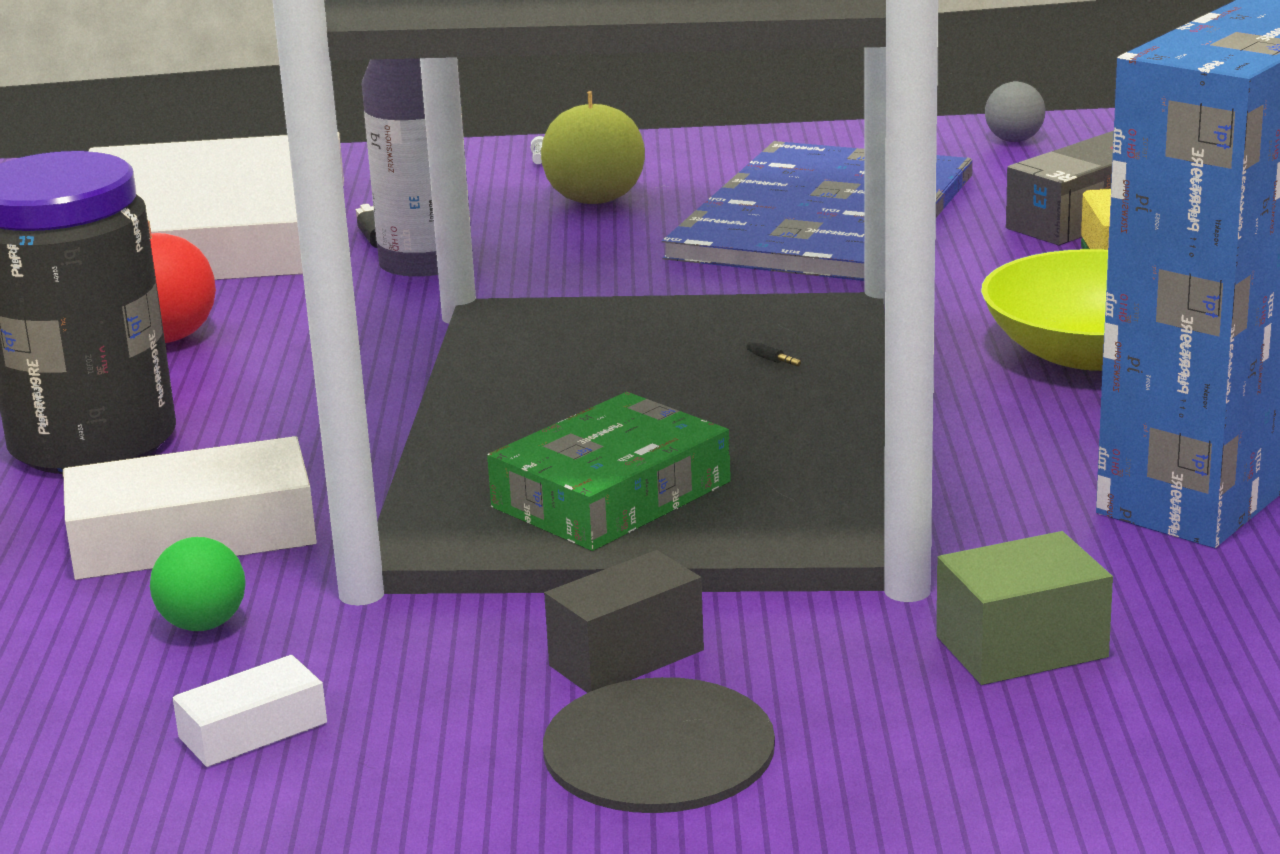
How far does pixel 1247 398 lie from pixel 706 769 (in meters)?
0.31

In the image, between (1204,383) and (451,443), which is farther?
(451,443)

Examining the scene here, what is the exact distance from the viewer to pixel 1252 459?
3.294 ft

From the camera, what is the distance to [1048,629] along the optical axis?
0.90 meters

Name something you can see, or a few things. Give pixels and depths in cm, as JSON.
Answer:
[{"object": "plug", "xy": [771, 353], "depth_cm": 117.2}, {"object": "ball", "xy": [197, 583], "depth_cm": 94.6}]

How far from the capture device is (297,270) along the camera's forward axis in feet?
4.43

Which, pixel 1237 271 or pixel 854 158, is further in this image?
pixel 854 158

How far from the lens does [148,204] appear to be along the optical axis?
1.38m

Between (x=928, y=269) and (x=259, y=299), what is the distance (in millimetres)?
532

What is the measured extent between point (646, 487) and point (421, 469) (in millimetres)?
127

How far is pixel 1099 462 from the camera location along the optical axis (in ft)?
3.35

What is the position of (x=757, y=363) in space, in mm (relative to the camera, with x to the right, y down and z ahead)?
(61, -33, 1174)

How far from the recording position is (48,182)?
3.536ft

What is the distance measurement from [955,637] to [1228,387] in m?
0.17

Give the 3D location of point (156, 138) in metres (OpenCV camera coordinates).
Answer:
(-0.809, -0.483, 3.811)

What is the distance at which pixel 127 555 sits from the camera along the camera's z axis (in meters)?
1.02

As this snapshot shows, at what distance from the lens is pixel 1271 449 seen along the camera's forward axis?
3.340ft
